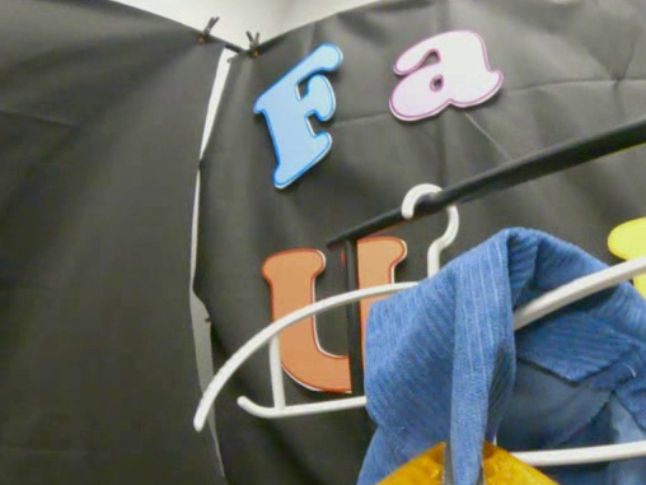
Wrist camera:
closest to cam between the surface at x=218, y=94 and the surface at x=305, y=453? the surface at x=305, y=453
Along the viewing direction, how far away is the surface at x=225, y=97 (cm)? roughly 96.2 cm
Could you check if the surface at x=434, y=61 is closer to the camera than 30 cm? no
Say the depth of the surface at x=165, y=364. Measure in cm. roughly 74.1 cm
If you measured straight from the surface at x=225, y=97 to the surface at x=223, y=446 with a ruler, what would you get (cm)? roughly 91.1 cm
